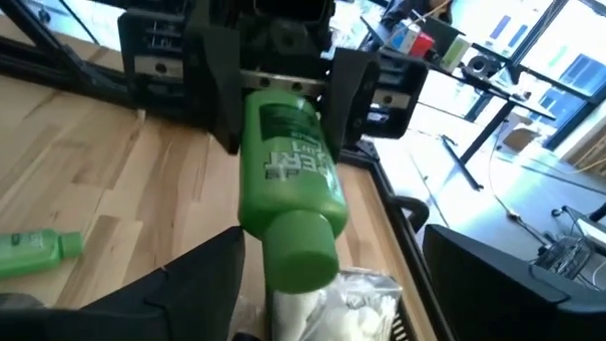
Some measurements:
As the camera sees it, on which side, left or right, is the white crinkly packet near x=340, y=311 free to be touched without a sideways swipe also catching the green tube?
Right
To line the white crinkly packet near x=340, y=311 up horizontally with the green tube in the image, which way should it not slide, left or right?
Right
With scissors working up from the picture's bottom, which of the green tube or the white crinkly packet near x=340, y=311 do they reach first?
The white crinkly packet
If the picture loses rows of pixels from its bottom, does the white crinkly packet near x=340, y=311 outlast the green tube?
No
